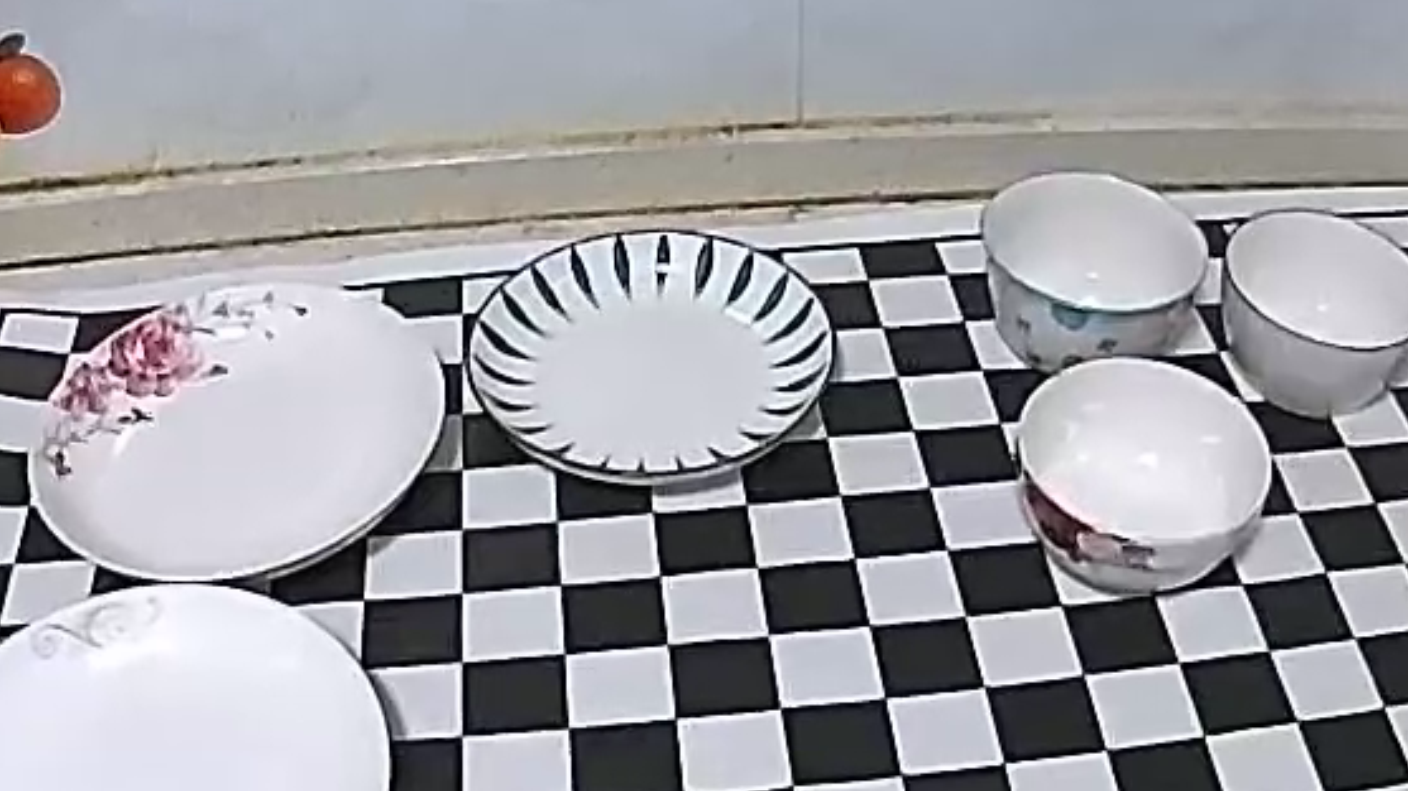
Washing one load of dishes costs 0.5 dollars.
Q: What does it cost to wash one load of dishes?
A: 0.5 dollars
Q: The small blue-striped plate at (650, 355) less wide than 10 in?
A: yes
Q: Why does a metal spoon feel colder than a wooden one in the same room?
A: Metal conducts heat away from your hand faster than wood does.
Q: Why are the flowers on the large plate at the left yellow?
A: The flowers on that plate are actually pink, not yellow.
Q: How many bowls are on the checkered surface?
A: Three
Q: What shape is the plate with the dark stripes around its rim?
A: Round
